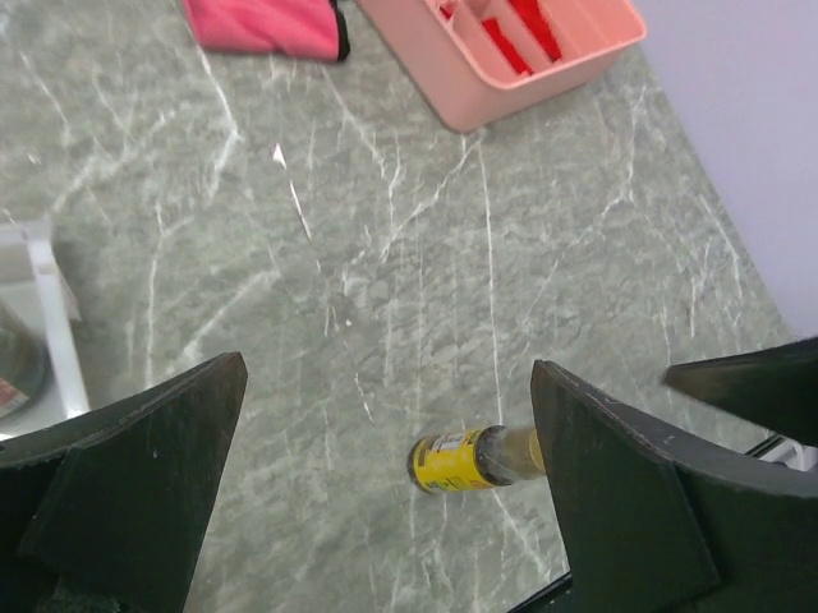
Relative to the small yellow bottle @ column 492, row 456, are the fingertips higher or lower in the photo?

higher

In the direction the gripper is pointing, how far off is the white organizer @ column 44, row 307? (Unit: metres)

0.083 m

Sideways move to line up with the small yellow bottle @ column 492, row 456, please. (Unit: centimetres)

right 5.6 cm

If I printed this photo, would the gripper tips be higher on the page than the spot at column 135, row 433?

yes

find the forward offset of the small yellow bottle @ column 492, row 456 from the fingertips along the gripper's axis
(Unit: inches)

1.6 in

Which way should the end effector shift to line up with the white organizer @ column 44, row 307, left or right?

left

